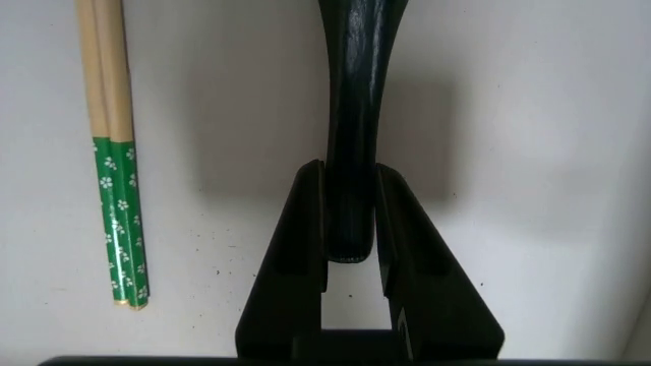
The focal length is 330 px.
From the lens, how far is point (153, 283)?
0.169 meters

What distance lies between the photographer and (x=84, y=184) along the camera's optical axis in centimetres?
15.5

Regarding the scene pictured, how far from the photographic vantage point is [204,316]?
175 mm

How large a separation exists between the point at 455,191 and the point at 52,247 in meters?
0.193

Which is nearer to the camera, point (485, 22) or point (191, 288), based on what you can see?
point (485, 22)

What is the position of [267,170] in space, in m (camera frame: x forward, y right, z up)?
(0.147, -0.025, 0.005)

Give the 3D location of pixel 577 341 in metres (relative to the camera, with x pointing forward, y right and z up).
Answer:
(0.171, 0.131, -0.082)

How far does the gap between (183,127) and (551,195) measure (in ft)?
0.529

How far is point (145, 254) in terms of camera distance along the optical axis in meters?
0.162

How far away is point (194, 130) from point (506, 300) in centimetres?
16.7

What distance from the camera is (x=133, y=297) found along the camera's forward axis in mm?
157

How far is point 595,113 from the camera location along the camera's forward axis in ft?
0.418

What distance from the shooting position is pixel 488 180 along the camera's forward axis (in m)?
0.140

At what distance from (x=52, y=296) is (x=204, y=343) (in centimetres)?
8.0

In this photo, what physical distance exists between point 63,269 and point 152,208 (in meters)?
0.062

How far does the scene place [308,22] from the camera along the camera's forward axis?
0.421 feet

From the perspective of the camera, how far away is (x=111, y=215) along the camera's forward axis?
143mm

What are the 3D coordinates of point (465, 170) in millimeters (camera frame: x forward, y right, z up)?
(139, 59, 5)

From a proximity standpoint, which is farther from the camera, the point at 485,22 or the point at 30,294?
the point at 30,294

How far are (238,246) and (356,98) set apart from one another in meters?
0.094

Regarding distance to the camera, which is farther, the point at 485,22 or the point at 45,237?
the point at 45,237
